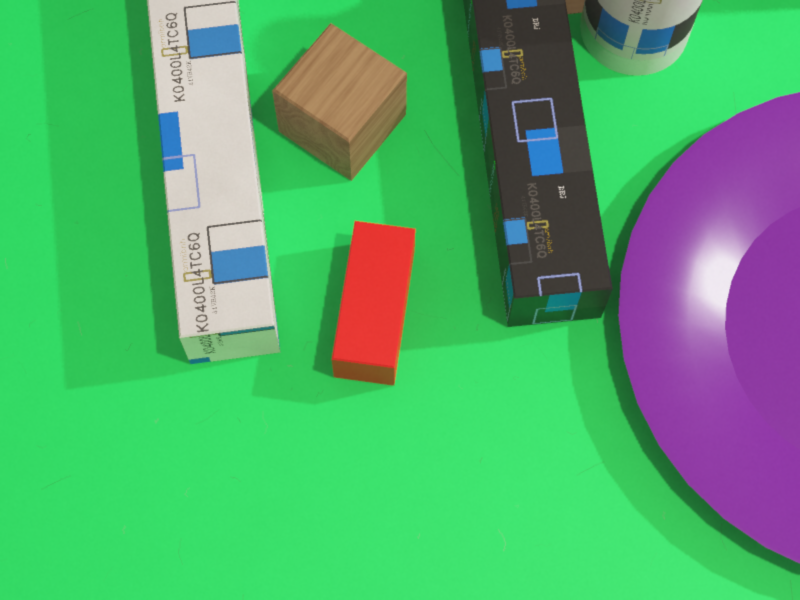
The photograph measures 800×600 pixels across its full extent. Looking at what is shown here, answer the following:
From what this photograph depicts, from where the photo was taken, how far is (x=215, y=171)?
2.169 ft

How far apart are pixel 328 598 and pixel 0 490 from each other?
151 mm

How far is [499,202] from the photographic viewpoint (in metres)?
0.661

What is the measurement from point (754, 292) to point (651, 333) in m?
0.056

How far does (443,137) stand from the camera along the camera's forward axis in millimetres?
710

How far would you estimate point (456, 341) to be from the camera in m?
0.675

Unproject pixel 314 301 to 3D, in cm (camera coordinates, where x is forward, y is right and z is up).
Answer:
(68.2, -3.9, -0.1)

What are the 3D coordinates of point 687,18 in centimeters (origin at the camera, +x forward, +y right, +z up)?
(68.3, 13.1, 12.8)

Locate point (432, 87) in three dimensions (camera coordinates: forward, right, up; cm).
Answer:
(71.9, 1.6, 10.2)

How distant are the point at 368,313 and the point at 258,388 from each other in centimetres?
6.2

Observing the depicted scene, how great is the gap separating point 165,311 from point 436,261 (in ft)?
0.412

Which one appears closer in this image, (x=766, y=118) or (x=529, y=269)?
(x=529, y=269)

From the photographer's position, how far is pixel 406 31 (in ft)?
2.394

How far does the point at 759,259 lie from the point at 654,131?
0.080 meters

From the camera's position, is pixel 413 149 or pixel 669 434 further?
pixel 413 149

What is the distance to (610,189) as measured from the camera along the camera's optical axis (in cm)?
70.1

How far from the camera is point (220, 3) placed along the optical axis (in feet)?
2.264

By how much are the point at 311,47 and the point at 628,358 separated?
199mm

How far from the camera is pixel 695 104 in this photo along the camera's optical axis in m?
0.717

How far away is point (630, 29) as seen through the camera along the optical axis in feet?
2.244
